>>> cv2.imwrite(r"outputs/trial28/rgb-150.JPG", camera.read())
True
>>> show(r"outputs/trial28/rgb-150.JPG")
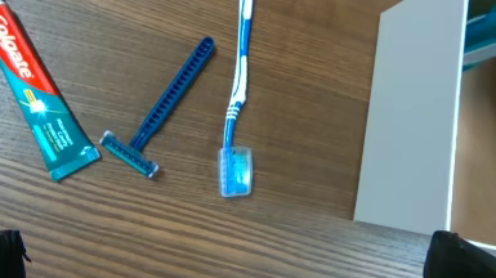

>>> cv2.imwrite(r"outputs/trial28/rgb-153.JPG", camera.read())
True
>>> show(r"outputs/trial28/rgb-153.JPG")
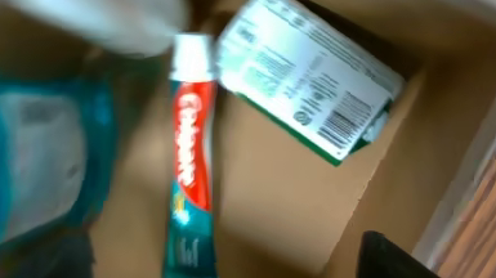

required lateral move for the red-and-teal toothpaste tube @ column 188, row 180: left
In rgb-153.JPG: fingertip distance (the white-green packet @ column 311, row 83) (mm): 129
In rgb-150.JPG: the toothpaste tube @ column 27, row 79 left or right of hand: left
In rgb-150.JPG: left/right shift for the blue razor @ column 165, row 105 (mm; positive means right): -45
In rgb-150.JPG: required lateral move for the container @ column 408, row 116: right
